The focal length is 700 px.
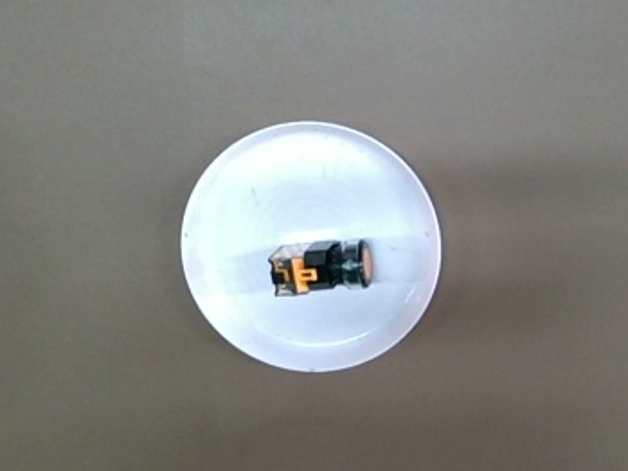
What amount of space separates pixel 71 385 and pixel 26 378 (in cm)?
3.5

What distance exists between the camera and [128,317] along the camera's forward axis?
547mm

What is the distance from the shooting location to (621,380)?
1.686 ft

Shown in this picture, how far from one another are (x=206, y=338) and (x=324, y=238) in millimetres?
122

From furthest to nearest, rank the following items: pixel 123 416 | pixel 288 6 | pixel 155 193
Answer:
pixel 123 416
pixel 155 193
pixel 288 6

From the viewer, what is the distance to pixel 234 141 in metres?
0.506

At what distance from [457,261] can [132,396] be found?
0.275 meters

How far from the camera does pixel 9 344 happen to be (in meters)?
0.563

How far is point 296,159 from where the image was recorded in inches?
19.71

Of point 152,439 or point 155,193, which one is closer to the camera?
point 155,193

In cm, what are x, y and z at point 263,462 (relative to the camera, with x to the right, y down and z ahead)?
(-3.9, 18.3, 56.3)

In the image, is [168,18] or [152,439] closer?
[168,18]

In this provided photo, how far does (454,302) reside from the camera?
1.689 ft

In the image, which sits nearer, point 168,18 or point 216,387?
point 168,18

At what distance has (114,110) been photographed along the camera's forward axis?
20.08 inches

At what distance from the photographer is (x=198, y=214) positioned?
50.9 centimetres

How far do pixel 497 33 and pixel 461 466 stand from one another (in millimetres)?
334

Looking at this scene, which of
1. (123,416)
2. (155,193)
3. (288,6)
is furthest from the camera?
(123,416)

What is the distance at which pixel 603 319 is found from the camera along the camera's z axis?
1.655 ft

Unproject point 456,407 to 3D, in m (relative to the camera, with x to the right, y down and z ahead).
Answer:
(0.112, 0.135, 0.534)

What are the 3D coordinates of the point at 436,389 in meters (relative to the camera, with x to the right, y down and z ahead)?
(0.096, 0.120, 0.532)

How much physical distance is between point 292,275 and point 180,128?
0.131 meters

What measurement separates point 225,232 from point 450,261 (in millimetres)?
166
